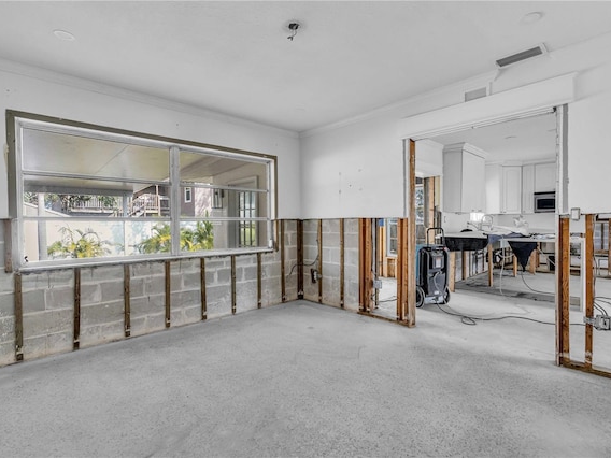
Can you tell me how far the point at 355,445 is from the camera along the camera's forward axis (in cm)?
183

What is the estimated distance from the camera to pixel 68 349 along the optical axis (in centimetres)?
320

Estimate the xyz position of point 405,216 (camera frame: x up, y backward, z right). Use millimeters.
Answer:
(154, -3973, 1227)

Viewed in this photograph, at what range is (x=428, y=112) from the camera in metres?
3.64

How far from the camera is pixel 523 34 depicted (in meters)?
2.54

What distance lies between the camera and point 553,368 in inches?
109

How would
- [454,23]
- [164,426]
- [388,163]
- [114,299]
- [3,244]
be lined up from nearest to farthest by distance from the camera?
[164,426], [454,23], [3,244], [114,299], [388,163]

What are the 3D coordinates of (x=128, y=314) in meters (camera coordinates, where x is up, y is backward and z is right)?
(-0.94, -3.55, -1.96)

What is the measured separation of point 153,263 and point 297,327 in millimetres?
1861

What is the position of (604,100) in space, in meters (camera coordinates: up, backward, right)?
(1.03, -2.57, 2.38)

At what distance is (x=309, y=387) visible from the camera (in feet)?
8.12

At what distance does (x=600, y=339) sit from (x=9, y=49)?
6.19 m

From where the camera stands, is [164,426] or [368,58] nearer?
[164,426]

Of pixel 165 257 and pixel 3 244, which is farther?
pixel 165 257

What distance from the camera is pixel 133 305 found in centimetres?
361

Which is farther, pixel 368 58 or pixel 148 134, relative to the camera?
pixel 148 134

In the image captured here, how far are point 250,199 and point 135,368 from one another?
151 inches

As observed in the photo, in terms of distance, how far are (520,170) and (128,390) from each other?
349 inches

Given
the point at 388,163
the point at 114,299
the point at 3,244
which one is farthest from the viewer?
the point at 388,163

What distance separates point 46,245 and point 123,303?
95 cm

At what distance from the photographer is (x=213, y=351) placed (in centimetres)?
321

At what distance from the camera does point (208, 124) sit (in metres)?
4.23

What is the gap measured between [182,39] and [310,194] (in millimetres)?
2996
